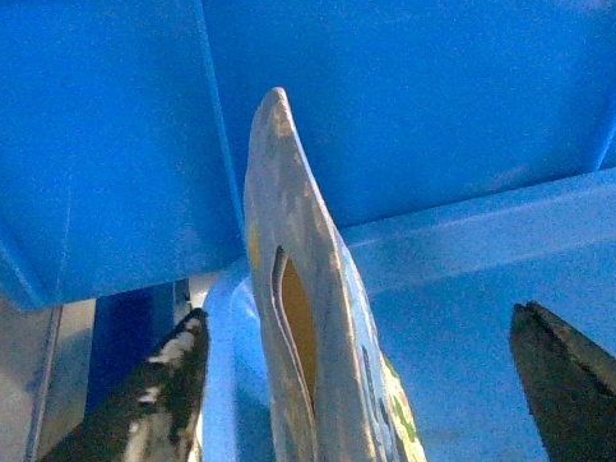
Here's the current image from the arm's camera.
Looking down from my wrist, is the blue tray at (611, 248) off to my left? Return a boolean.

False

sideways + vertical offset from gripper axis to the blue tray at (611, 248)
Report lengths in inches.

Right by 5.8 in and down by 3.4 in.

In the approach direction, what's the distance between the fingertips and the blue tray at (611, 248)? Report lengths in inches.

5.8 in.

